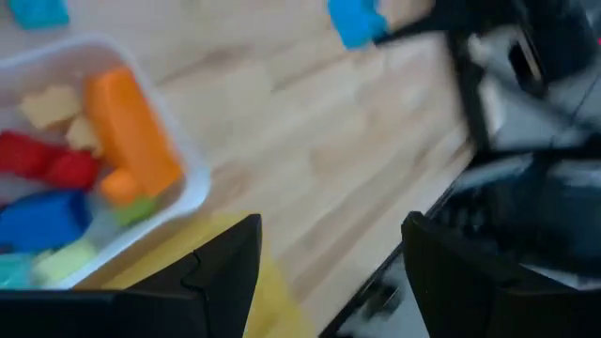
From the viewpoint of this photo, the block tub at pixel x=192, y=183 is 25.4 centimetres away.
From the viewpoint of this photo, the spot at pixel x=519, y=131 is 77.2 centimetres away.
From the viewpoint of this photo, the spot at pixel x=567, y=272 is 67.3 centimetres away.
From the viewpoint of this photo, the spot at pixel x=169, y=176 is 25.0 centimetres away.
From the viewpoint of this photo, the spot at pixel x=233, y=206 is 34.3 centimetres away.
